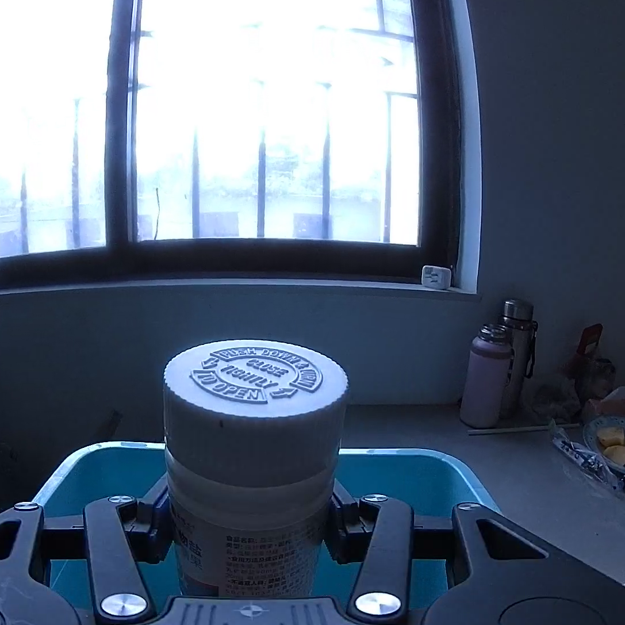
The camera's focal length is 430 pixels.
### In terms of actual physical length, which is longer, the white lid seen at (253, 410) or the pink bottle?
the pink bottle

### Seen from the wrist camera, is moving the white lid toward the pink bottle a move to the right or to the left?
right

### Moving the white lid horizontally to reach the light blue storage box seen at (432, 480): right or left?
right

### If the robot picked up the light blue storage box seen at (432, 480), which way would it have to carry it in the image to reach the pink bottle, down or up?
up

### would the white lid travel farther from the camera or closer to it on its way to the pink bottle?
farther

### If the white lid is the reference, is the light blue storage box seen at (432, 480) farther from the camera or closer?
farther

